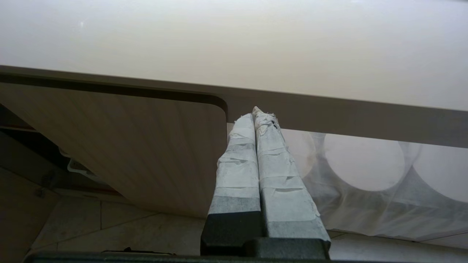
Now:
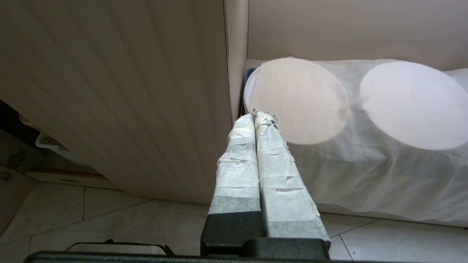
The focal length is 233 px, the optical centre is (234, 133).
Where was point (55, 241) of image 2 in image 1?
[77, 247]
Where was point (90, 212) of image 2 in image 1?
[106, 223]
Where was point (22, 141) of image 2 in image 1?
[51, 163]
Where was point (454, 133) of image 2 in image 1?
[387, 178]
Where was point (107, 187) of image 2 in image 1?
[121, 202]
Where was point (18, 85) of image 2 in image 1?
[87, 150]
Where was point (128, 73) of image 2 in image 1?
[166, 151]
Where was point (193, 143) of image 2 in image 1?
[201, 183]
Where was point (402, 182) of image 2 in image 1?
[353, 210]
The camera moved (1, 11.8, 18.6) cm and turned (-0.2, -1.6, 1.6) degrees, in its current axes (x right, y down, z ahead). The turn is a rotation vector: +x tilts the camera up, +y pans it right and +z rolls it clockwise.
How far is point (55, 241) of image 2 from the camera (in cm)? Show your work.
Match in image 1: (77, 247)
Lens distortion: small
Without the rotation = (77, 247) rotated by (0.2, 1.6, -1.6) degrees = (90, 248)
Disparity in x = 90 - 55 = 35 px
Pixels from centre = 90 - 234 = -144 px
Depth = (focal length × move right - pixels from centre × move ahead) / disparity = (233 × 1 - (-144) × 18.6) / 35 = (233 - (-2678.4)) / 35 = 2911.4 / 35 = 83.2 cm
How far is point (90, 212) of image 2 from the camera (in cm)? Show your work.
Match in image 1: (106, 223)
Lens distortion: small
Without the rotation = (106, 223) rotated by (0.2, 1.6, -1.6) degrees = (117, 224)
Disparity in x = 117 - 90 = 27 px
Pixels from centre = 117 - 234 = -117 px
Depth = (focal length × move right - pixels from centre × move ahead) / disparity = (233 × 1 - (-117) × 18.6) / 27 = (233 - (-2176.2)) / 27 = 2409.2 / 27 = 89.2 cm
